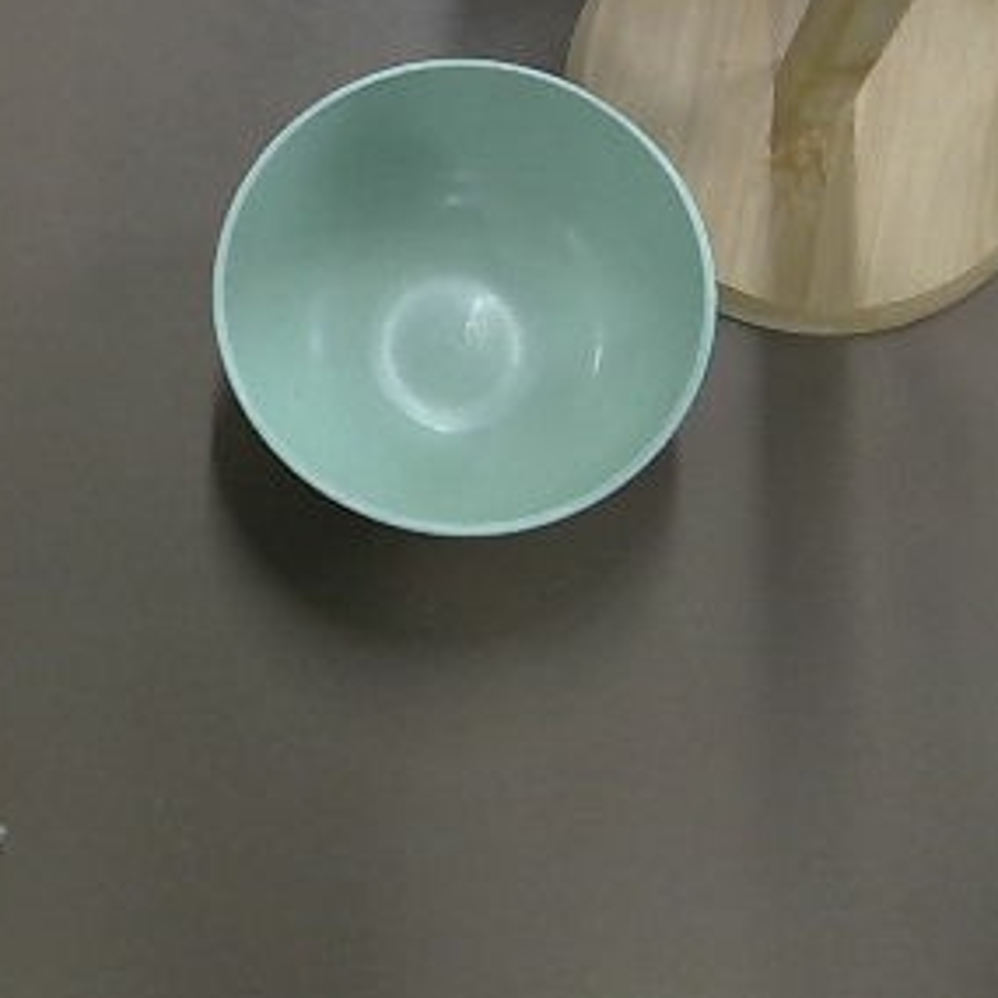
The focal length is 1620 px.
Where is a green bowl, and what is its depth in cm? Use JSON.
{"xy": [463, 292], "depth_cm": 48.2}
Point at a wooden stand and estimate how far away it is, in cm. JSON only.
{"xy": [845, 75], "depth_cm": 45.7}
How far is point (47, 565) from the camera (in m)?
0.471
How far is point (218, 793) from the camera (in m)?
0.448
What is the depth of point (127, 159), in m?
0.512
